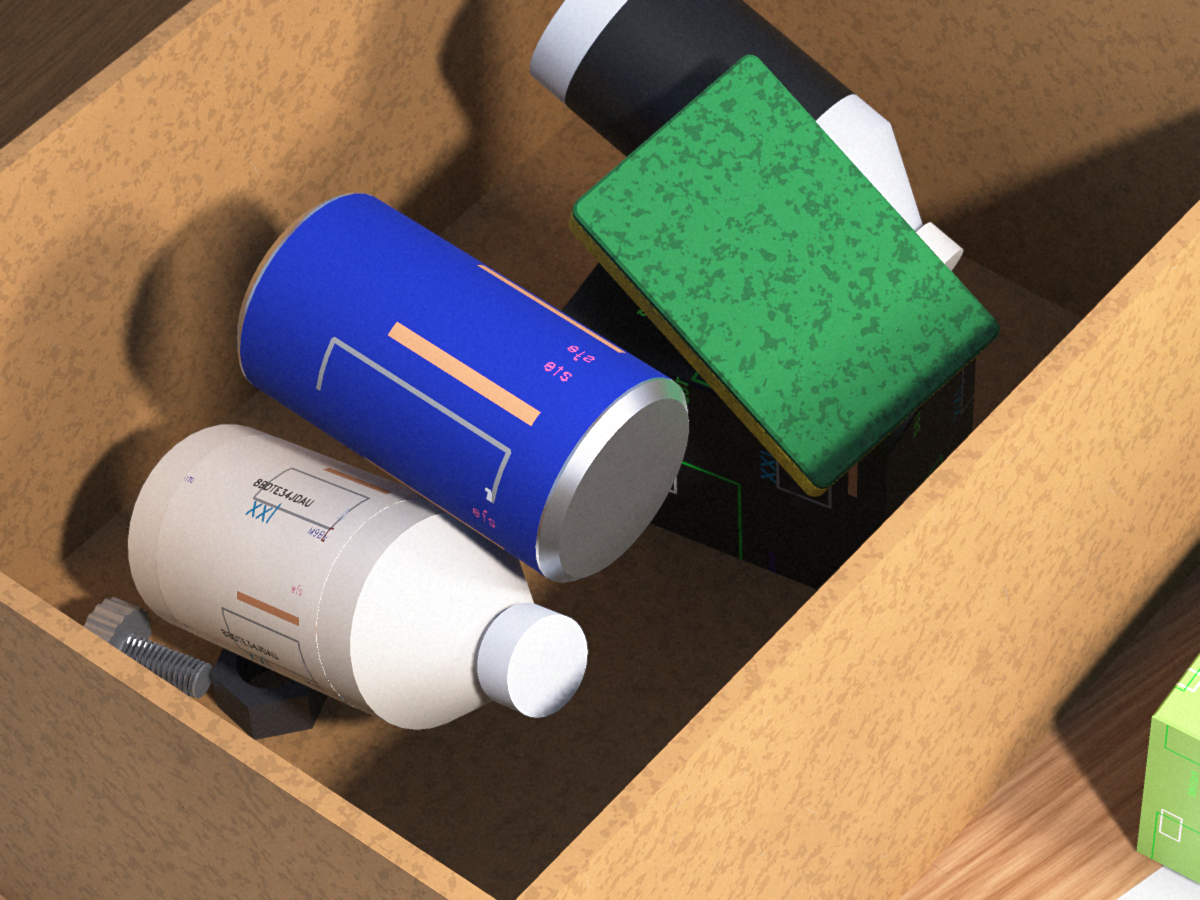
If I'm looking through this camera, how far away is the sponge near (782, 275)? 42.2 inches
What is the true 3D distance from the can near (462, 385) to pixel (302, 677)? 4.5 inches
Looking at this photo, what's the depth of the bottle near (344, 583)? 40.9 inches
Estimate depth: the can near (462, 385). 39.9 inches
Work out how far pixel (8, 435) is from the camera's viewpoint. 44.5 inches
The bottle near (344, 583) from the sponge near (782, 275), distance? 6.2 inches
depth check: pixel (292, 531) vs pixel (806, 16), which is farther Pixel (806, 16)
